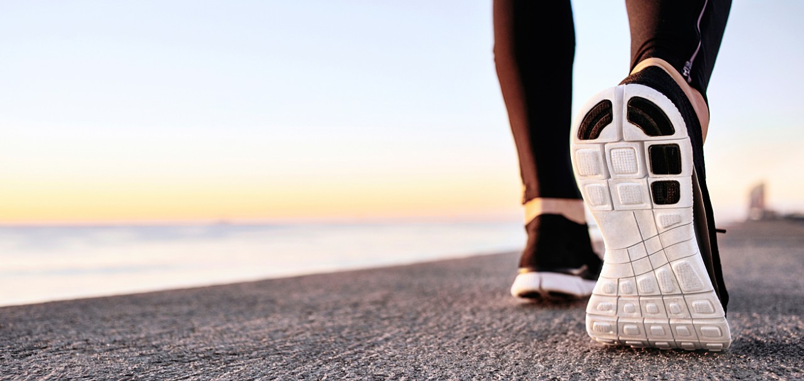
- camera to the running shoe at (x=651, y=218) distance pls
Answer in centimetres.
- 68.8 centimeters
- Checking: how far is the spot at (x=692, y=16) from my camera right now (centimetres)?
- 75.8 centimeters
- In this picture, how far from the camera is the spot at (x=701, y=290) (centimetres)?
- 67.5 centimeters
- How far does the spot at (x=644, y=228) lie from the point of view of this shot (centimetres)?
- 69.3 centimeters
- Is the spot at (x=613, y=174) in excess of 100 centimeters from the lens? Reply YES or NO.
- NO
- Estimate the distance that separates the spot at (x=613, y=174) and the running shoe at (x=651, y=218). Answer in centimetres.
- 5.3 centimeters
